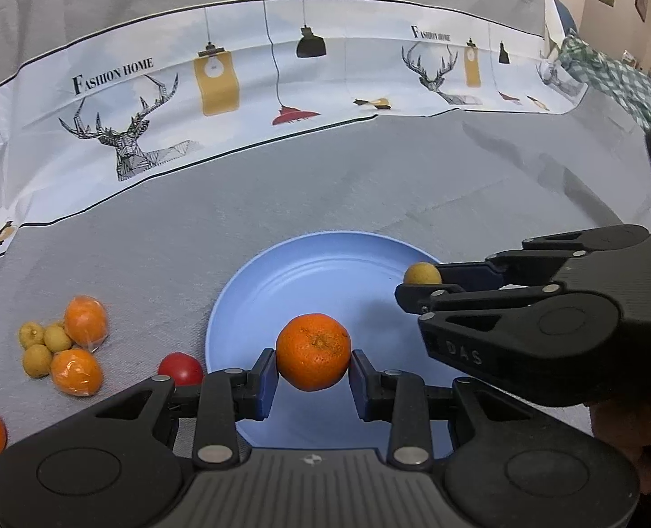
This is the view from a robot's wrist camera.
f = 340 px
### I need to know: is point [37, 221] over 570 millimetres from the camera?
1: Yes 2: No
2

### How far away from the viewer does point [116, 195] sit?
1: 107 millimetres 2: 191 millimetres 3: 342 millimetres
3

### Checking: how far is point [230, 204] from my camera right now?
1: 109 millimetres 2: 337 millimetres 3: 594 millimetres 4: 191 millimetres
2

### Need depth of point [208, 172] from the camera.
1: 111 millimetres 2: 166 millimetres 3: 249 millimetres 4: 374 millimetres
4

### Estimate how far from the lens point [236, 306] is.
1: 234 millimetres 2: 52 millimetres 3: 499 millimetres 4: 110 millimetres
1

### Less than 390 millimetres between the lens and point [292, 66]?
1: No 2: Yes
1

